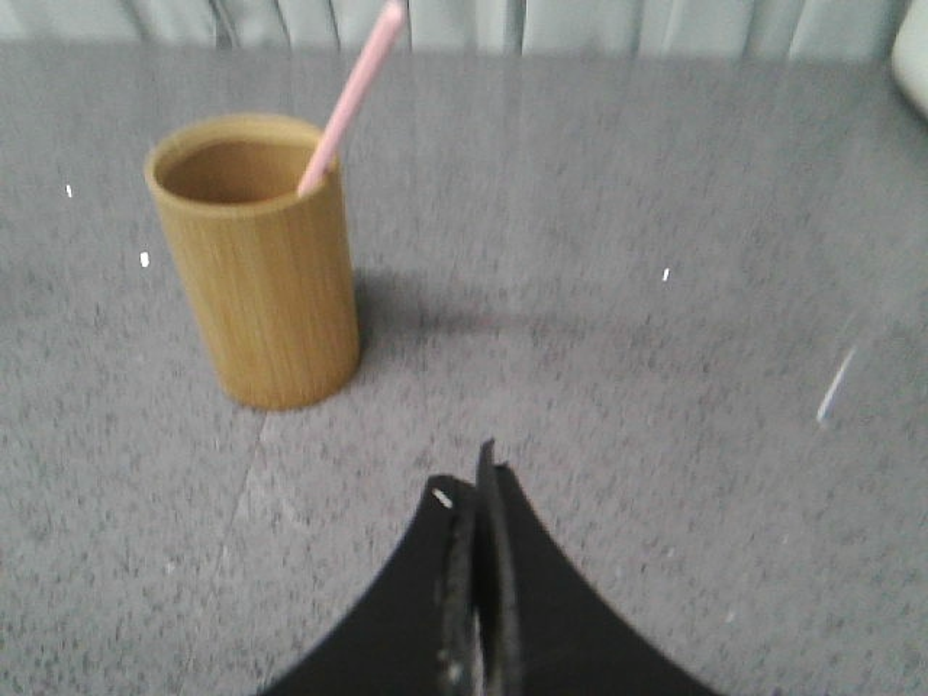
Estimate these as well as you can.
> How far must the arm move sideways so the gripper is aligned with the cup at <263, 260>?
Estimate: 8.9 centimetres left.
> What's the z-distance of the cup at <263, 260> from the camera?
It's about 30.8 centimetres away.
